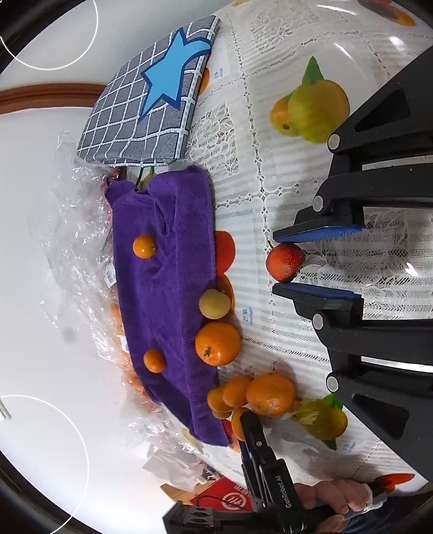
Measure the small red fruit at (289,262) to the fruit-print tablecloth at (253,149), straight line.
99 mm

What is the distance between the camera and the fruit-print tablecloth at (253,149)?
145 mm

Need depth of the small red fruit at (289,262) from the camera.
104 mm

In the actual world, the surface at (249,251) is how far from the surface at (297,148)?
89 mm

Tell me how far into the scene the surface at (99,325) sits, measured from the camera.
393 mm

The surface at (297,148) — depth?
121 mm

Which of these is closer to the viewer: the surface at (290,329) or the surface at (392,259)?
the surface at (392,259)

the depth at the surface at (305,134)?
114 mm

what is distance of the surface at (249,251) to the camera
166 mm

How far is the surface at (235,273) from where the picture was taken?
179 mm

